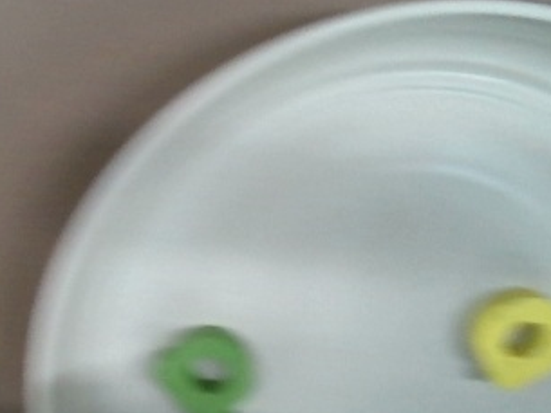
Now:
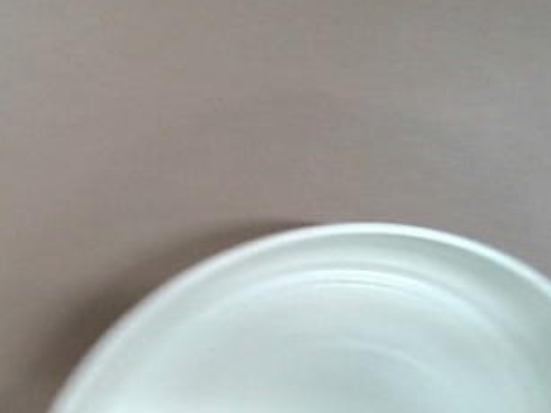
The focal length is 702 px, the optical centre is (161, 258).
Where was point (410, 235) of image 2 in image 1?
[511, 15]
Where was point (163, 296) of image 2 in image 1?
[181, 112]
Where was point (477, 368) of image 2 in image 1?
out of view
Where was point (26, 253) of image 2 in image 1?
[15, 69]
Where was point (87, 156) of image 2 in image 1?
out of view
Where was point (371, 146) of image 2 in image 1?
out of view
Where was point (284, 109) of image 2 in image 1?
out of view
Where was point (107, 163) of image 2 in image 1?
out of view
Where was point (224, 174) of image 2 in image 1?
out of view
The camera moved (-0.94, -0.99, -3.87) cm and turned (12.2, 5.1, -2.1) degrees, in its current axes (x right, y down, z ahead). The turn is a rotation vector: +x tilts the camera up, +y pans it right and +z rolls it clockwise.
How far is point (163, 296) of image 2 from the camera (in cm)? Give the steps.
Match in image 1: (181, 112)
Lens distortion: small
With the camera's turn undone = (181, 112) rotated by (-12.2, -5.1, 2.1) degrees = (121, 263)
Parallax in x = 121 - 163 = -42 px
Pixels from centre = 121 - 161 = -40 px
Depth = (focal length * move right - pixels from centre * move ahead) / parallax = (702 * (-0.94) - (-40) * (-3.87)) / (-42) = (-659.88 - 154.8) / (-42) = -814.68 / (-42) = 19.4 cm
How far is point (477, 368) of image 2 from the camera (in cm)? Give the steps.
Match in image 1: out of view, so can't triangulate
Depth by eye ~ 22.4 cm
